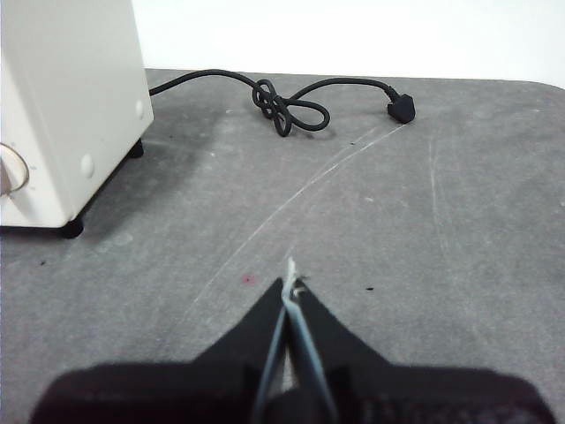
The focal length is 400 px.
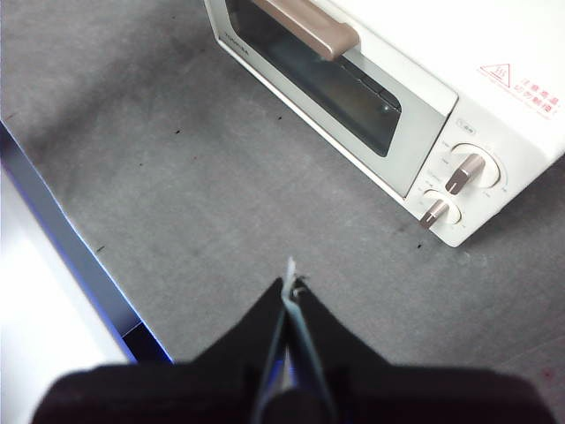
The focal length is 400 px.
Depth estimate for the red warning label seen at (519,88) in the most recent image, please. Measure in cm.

22.6 cm

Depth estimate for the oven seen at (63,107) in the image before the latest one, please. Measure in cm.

27.6 cm

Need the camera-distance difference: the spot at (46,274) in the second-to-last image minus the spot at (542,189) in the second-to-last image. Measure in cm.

-11.2 cm

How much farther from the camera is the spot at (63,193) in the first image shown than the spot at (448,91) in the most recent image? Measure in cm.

4.2 cm

